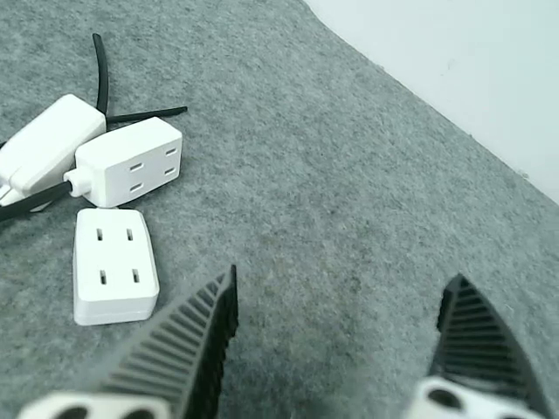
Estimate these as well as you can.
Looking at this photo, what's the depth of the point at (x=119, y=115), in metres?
Around 0.218 metres.
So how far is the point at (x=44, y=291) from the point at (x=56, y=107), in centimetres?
Around 7.8 centimetres.
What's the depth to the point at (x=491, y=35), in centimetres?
Around 35.9 centimetres.
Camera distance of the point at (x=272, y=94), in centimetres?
Around 29.8 centimetres.
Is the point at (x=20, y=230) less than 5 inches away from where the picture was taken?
No.
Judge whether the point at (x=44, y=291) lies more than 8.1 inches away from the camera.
No.
